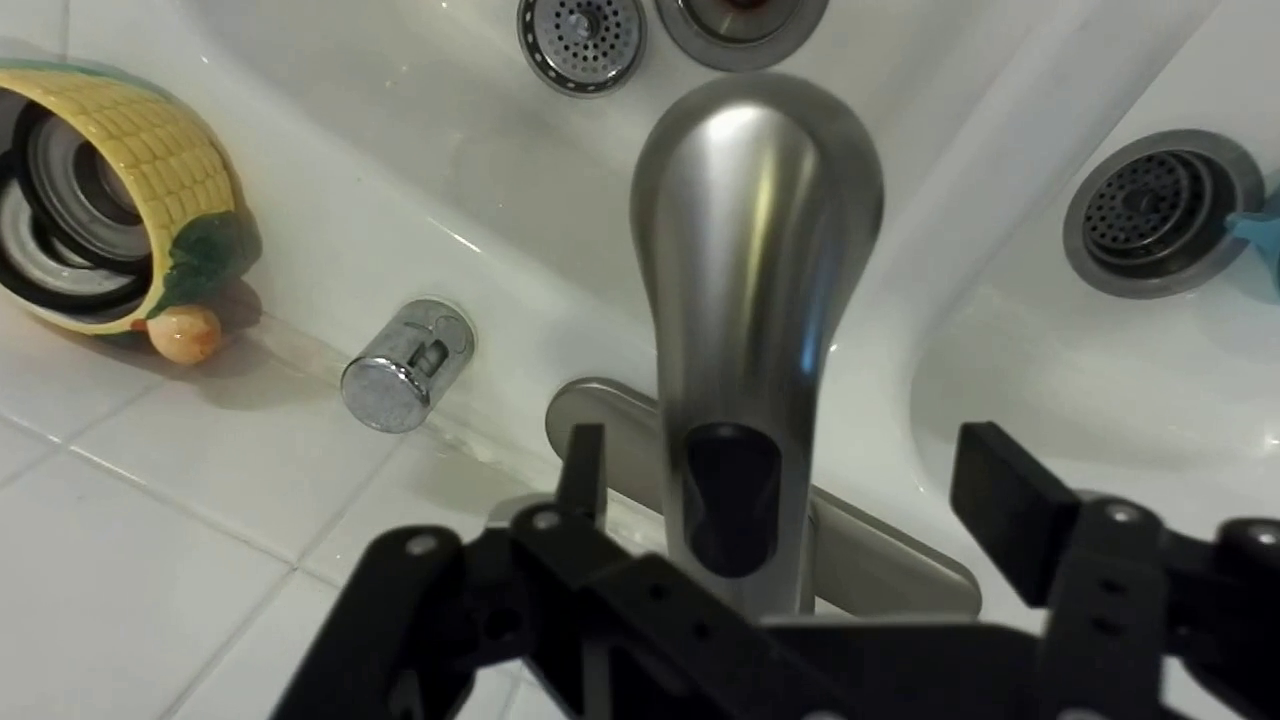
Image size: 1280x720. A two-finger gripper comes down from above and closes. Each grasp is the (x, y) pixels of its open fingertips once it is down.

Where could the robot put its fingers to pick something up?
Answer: [[356, 323], [461, 407]]

